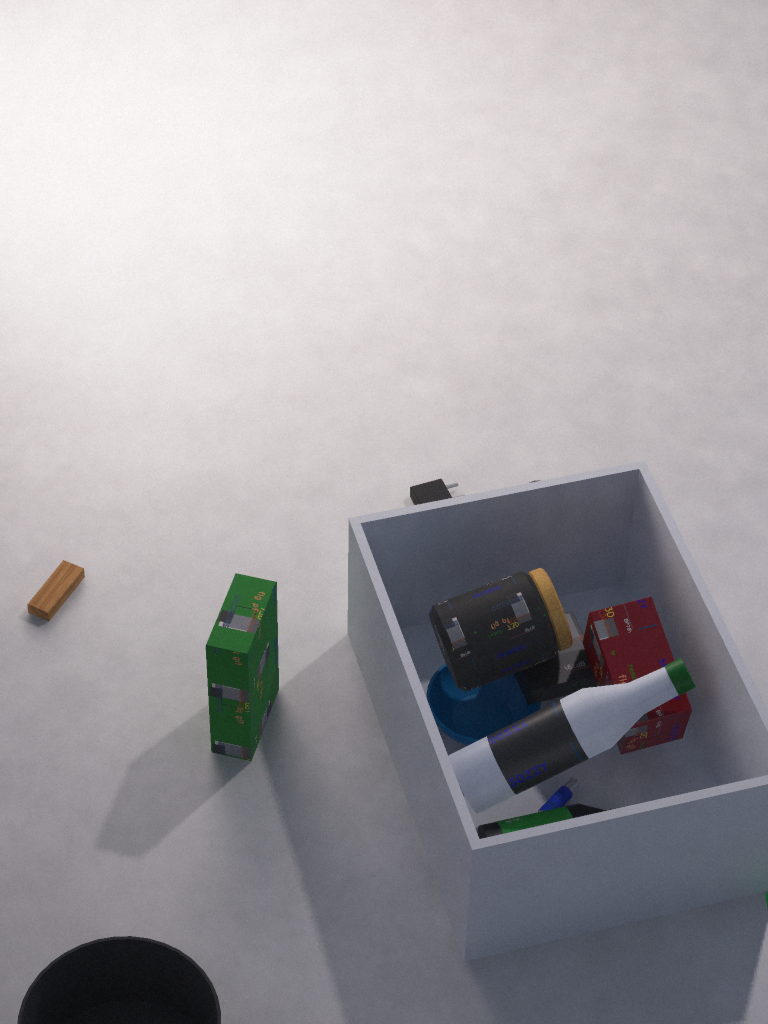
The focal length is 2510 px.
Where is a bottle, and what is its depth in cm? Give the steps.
Location: (560, 736)
Opposite edges: (460, 786), (688, 672)
Span in pixels = √((688 − 460)² + (786 − 672)²) = 255 px
Actual span ≈ 23.2 cm
Depth = focal length × actual span / span in pixels = 2510 × 23.2 / 255 = 228.4 cm
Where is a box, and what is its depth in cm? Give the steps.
Location: (243, 666)
Opposite edges: (242, 575), (242, 758)
Span in pixels = 758 − 575 = 183 px
Actual span ≈ 18.3 cm
Depth = focal length × actual span / span in pixels = 2510 × 18.3 / 183 = 251.0 cm
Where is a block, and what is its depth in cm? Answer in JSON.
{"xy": [56, 590], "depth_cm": 253.3}
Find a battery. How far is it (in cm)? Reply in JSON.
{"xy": [562, 795], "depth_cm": 236.3}
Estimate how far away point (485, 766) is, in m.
2.28
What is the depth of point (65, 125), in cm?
307.2
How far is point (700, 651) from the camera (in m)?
2.37
